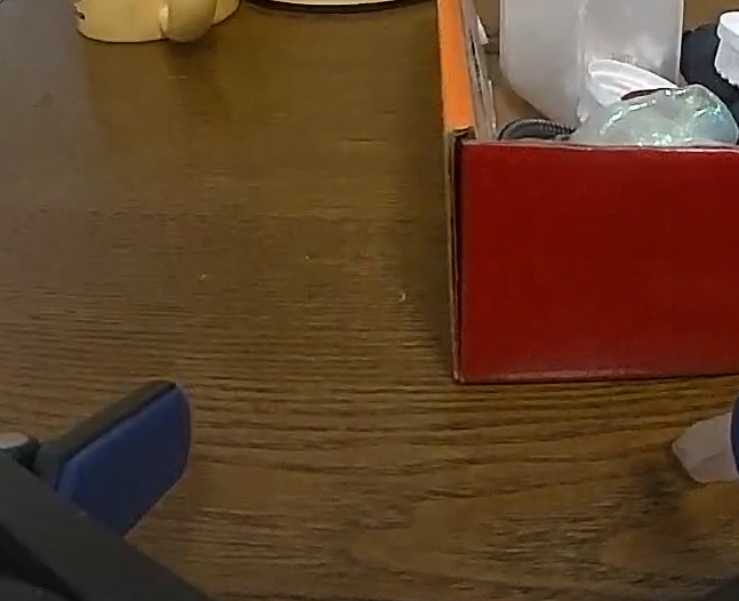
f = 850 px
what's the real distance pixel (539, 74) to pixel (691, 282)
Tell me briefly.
Pixel (539, 74) and pixel (691, 282) are 138 millimetres apart.
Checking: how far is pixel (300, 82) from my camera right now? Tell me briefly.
In camera coordinates, pixel (300, 82) has a depth of 370 millimetres.
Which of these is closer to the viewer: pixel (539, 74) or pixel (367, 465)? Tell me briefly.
Comparing how far pixel (539, 74) and pixel (367, 465) are from the camera, the nearer is pixel (367, 465).
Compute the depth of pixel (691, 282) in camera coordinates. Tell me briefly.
The depth of pixel (691, 282) is 189 millimetres.
